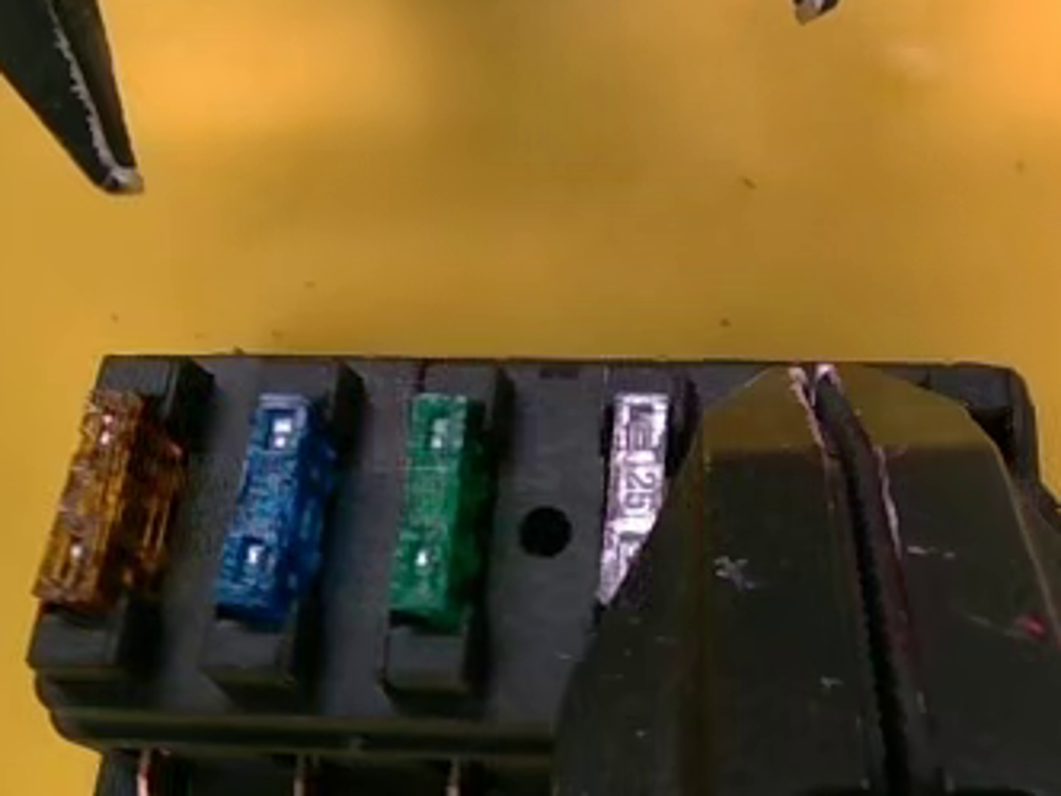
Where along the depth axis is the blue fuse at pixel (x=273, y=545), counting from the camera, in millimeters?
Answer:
approx. 108 mm
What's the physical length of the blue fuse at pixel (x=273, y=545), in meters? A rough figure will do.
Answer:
approx. 0.02 m
